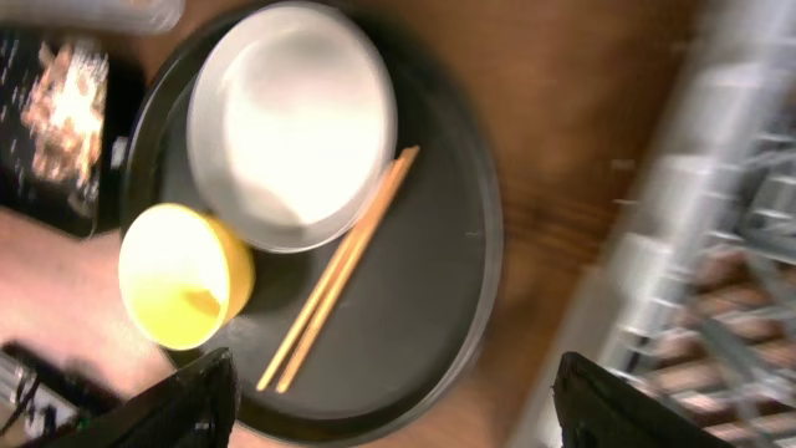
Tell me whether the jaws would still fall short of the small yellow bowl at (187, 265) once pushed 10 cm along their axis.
Yes
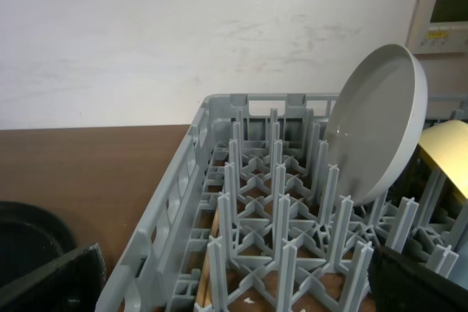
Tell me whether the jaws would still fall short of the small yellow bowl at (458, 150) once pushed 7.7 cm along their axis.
Yes
